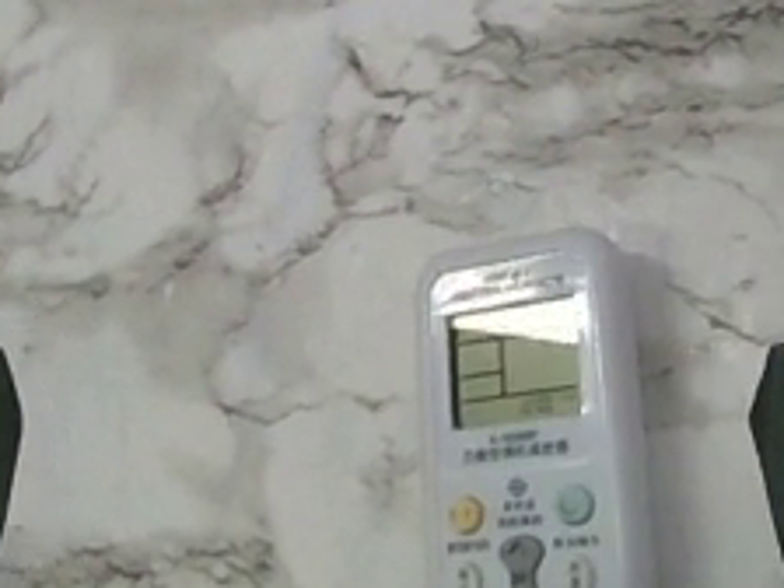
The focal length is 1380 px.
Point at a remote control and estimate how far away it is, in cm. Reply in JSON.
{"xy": [544, 547], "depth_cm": 28.1}
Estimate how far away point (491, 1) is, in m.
0.35
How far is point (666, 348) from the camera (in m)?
0.30
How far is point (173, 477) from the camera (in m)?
0.36
